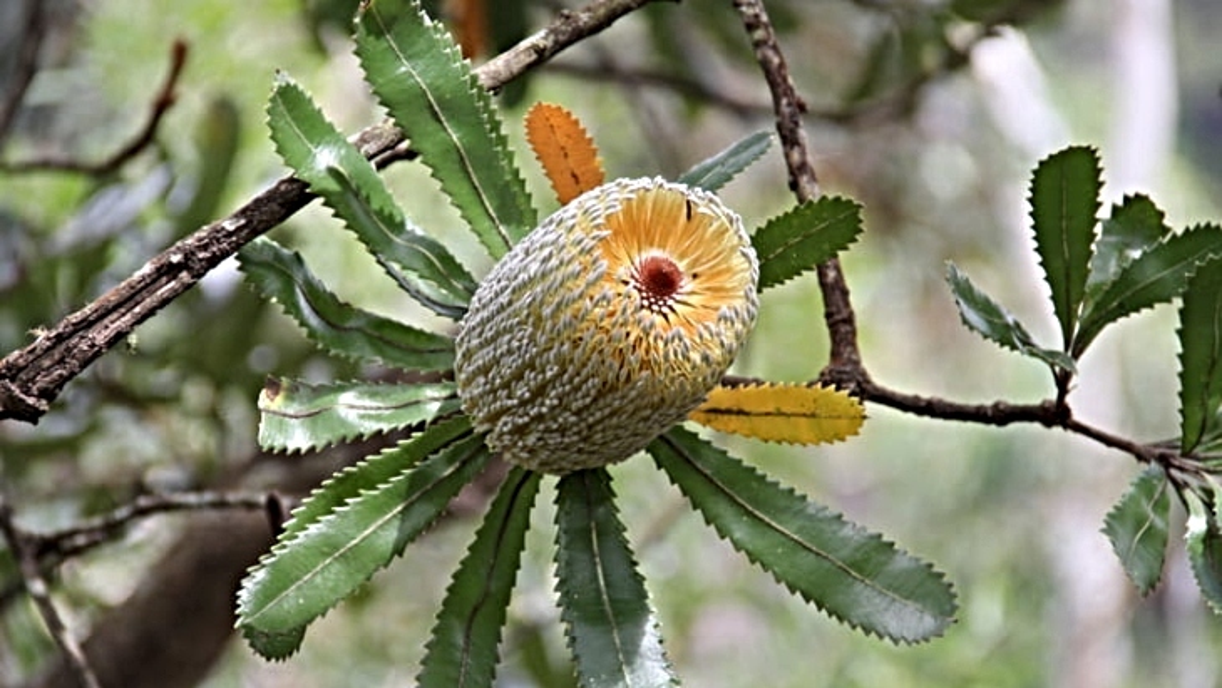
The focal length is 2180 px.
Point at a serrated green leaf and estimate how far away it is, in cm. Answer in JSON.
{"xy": [809, 544], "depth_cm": 58.5}
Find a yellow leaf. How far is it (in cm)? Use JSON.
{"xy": [782, 412], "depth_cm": 59.0}
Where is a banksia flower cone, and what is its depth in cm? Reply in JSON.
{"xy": [608, 323], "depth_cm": 53.8}
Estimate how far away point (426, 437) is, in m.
0.59
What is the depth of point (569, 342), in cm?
54.4
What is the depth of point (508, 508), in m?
0.60
